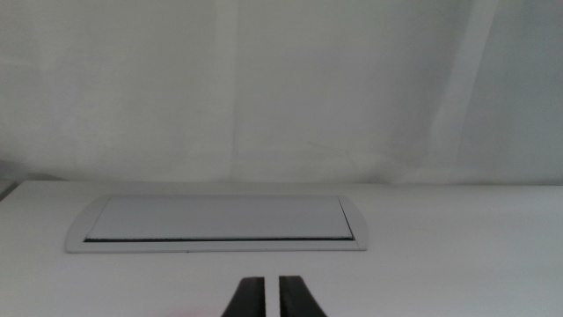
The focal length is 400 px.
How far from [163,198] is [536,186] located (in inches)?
20.25

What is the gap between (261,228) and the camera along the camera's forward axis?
44.9 cm

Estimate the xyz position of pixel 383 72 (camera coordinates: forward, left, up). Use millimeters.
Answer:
(502, -124, 111)

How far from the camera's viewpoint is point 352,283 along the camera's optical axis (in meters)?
0.377

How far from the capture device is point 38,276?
14.74 inches

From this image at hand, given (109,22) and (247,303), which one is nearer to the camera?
(247,303)

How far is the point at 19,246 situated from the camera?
415 mm

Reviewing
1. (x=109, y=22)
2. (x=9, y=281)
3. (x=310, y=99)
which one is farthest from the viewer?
(x=310, y=99)

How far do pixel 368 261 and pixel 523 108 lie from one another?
34.0 cm

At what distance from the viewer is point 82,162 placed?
1.790 ft

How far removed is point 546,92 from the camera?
21.60 inches

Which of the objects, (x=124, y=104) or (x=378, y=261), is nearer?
(x=378, y=261)

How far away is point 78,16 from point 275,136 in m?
0.269

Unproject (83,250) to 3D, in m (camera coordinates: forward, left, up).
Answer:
(0.409, 0.207, -0.092)

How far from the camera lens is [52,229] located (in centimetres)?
44.2

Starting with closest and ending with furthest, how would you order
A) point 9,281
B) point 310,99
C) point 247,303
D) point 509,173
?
1. point 247,303
2. point 9,281
3. point 310,99
4. point 509,173

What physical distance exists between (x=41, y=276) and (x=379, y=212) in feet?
1.200

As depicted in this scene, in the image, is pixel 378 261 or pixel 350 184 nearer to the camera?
pixel 378 261

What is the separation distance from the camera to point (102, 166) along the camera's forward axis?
550mm

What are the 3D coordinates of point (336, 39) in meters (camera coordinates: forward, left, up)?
(0.476, -0.061, 0.145)

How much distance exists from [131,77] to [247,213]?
218mm

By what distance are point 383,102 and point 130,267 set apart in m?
0.359

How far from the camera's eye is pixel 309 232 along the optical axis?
446mm
